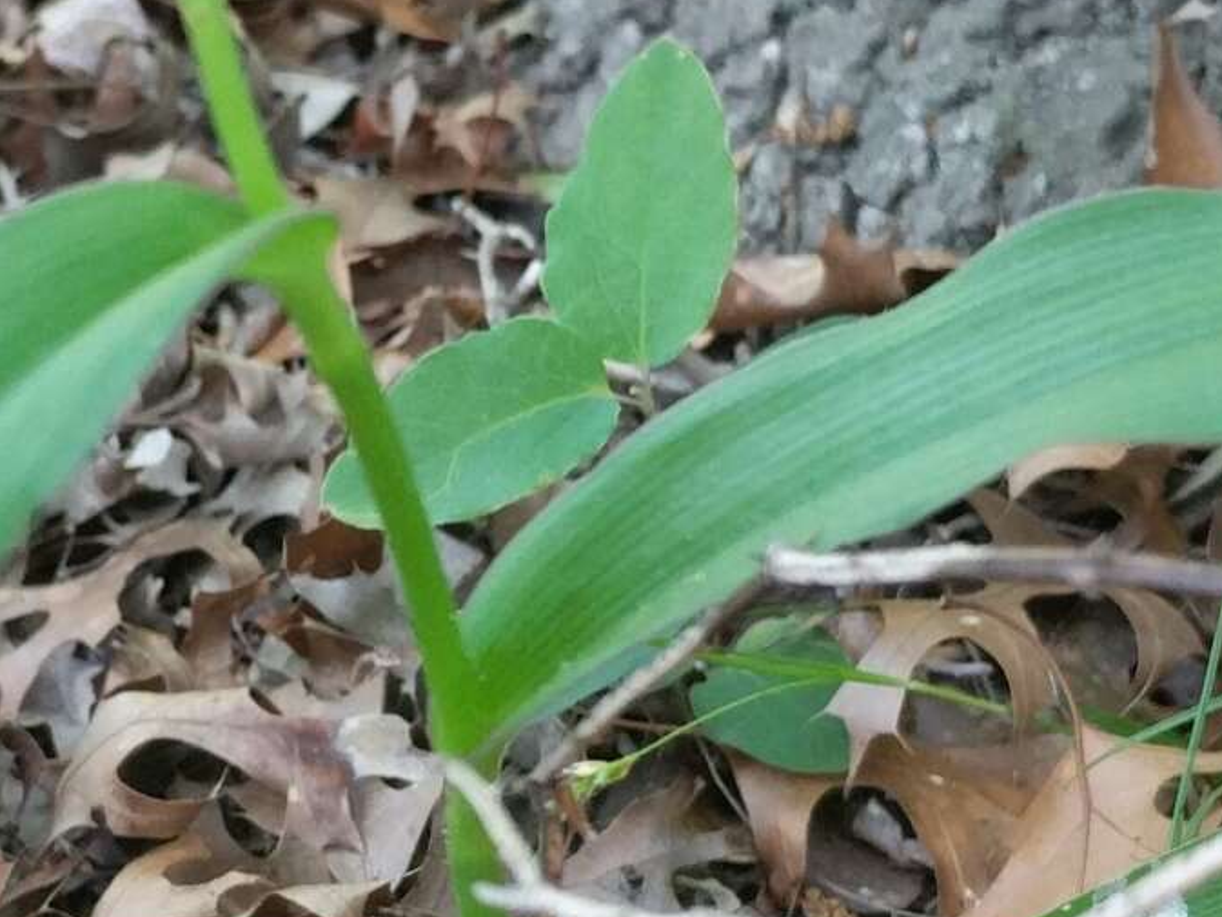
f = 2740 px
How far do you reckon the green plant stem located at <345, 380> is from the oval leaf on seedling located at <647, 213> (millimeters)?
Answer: About 106 millimeters
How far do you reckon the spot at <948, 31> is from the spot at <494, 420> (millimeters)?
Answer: About 186 millimeters
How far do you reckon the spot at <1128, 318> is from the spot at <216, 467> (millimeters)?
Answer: About 263 millimeters
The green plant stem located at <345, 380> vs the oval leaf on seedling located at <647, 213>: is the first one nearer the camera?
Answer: Yes
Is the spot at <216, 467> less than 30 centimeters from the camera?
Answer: No
